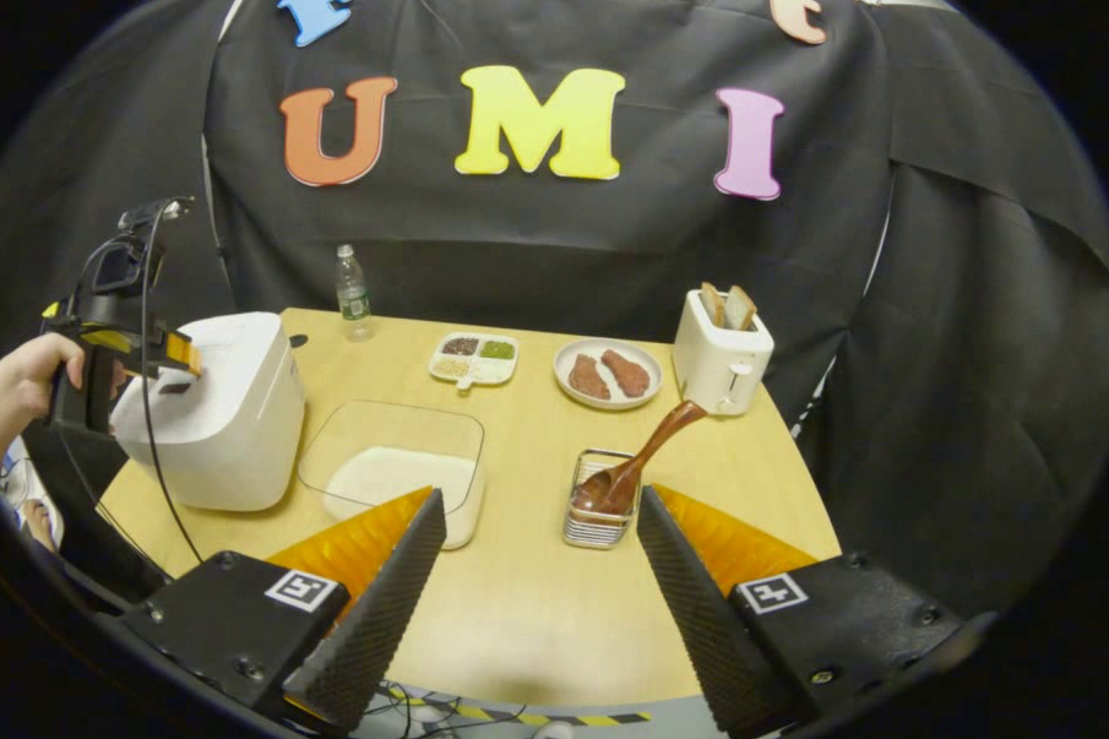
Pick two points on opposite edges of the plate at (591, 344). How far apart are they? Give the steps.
Real span ≈ 20.7 cm
Opposite edges: (554, 363), (661, 384)
Apparent span = √((661 − 554)² + (384 − 363)²) = 109 px
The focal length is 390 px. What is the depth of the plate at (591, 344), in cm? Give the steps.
Distance = focal length × real span ÷ apparent span = 390 × 20.7 ÷ 109 = 74.1 cm
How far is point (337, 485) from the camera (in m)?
0.447
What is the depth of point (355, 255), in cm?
89.0
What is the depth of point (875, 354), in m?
0.778
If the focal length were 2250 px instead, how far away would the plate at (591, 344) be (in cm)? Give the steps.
Distance = focal length × real span ÷ apparent span = 2250 × 20.7 ÷ 109 = 427.3 cm
